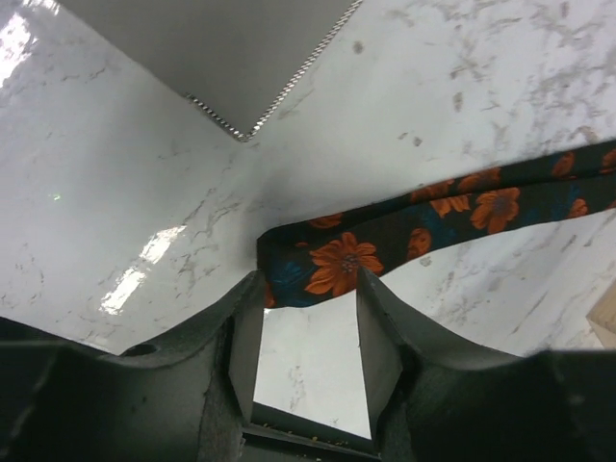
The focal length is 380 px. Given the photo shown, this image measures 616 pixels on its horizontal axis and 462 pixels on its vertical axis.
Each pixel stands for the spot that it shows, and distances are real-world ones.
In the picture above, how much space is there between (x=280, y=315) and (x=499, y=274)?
192 mm

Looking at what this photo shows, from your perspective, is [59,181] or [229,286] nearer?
[59,181]

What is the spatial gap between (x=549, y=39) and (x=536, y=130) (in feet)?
0.183

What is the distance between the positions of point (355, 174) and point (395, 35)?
0.228ft

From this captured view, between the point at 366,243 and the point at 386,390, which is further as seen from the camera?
the point at 366,243

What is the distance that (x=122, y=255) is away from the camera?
0.536ft

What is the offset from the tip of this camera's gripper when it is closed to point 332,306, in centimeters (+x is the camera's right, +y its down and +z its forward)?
(1.4, 2.7, 8.5)

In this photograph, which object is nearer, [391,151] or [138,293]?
[138,293]

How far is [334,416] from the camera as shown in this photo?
0.923ft

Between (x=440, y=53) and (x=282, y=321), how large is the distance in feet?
0.558

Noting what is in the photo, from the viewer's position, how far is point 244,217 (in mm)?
182

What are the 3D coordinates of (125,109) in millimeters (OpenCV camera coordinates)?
(-71, -47, 142)

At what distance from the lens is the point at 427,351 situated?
0.072 metres

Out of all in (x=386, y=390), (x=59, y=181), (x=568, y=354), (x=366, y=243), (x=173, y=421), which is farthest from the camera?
(x=366, y=243)

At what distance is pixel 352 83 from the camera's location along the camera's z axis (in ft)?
0.590

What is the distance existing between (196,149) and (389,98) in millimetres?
100

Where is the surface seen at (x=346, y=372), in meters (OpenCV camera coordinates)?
(0.023, 0.099, 0.266)

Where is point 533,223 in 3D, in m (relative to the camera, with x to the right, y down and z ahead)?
(0.163, -0.007, 0.276)

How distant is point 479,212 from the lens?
0.239 meters

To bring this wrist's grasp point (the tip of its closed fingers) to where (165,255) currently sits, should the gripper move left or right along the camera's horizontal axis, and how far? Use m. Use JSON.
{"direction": "left", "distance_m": 0.066}

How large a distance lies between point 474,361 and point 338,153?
0.144 meters

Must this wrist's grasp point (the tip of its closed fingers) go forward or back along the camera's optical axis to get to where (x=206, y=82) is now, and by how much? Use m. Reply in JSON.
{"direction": "back", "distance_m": 0.025}

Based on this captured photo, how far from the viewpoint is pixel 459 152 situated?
23.0 centimetres

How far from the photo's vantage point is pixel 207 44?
0.390 ft

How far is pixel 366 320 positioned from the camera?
0.110 meters

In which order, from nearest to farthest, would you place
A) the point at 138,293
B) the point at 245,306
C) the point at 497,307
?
the point at 245,306, the point at 138,293, the point at 497,307

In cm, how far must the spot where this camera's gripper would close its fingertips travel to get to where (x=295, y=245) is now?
3.7
